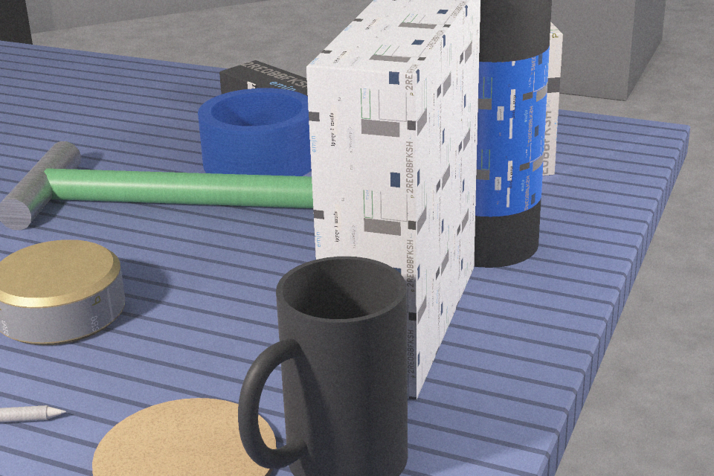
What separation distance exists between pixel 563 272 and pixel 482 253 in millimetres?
57

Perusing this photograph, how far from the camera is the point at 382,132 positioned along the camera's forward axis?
0.583 m

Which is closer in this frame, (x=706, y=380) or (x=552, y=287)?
(x=552, y=287)

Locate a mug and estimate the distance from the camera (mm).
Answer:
(335, 371), 549 mm

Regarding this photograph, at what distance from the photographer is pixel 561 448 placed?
645 mm

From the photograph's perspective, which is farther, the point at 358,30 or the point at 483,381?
the point at 483,381

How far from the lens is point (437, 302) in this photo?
2.237 ft

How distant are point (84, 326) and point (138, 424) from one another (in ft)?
0.347

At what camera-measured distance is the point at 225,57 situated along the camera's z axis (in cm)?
337.0

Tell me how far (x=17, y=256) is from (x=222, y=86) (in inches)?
14.25

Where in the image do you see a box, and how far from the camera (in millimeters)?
(401, 155), 586 millimeters

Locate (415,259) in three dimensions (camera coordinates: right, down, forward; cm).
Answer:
(3.2, 1.2, 61.2)

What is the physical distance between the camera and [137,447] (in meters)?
0.618

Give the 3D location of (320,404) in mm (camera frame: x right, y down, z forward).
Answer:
(-18, 82, 560)

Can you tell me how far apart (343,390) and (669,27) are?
3191 mm

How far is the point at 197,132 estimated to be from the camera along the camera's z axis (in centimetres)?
102.5

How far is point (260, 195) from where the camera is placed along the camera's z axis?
869 mm

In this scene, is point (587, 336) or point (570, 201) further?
point (570, 201)

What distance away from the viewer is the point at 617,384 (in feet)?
6.090
